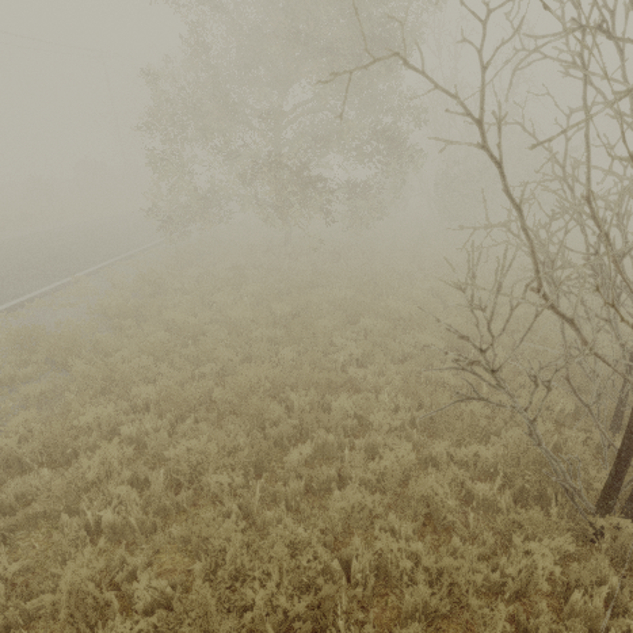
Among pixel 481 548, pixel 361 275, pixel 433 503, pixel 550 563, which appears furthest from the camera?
pixel 361 275

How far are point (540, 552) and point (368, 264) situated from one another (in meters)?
12.4

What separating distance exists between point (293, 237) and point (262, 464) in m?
15.3

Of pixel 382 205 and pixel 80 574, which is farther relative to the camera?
pixel 382 205

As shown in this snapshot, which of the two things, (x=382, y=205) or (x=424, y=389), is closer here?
(x=424, y=389)

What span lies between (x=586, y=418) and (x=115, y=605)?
278 inches

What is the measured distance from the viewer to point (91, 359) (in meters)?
8.71

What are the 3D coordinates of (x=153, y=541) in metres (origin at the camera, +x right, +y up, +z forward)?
(-1.82, -2.55, 4.89)

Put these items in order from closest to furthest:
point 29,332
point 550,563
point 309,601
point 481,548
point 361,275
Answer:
point 309,601 < point 550,563 < point 481,548 < point 29,332 < point 361,275

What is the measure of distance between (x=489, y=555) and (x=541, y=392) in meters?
2.91

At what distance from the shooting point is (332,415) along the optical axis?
21.6 ft

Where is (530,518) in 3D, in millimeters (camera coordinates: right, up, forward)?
(2253, -2122, 4360)

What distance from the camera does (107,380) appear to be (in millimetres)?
7450

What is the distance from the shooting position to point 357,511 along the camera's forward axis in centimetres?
490

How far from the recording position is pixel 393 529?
15.8ft

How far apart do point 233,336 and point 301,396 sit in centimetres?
277

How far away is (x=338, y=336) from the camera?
9133 millimetres

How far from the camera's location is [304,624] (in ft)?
12.5

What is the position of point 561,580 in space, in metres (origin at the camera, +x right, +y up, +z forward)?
(2.37, -2.55, 3.97)

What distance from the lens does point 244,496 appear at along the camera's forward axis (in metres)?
5.13

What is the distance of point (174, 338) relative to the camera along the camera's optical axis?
9784 millimetres

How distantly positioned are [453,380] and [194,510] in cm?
469

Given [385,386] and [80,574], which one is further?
[385,386]
